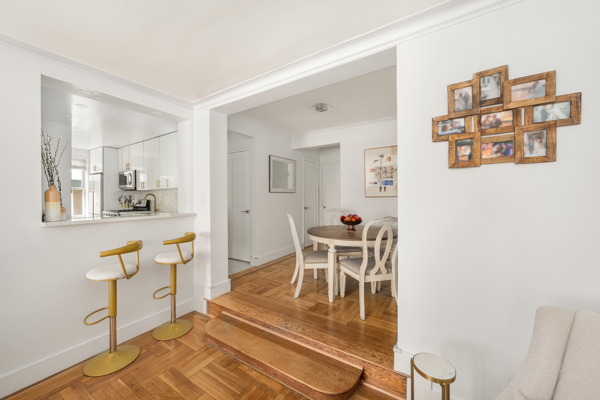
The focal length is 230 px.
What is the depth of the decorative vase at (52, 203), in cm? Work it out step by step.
Opposite edges: (51, 184), (53, 221)
True size ≈ 31.1 cm
Size in the image = √((53 - 51)² + (221 - 184)²) = 37 px
Distance = focal length · true size / size in the image = 230 · 31.1 / 37 = 193.3 cm
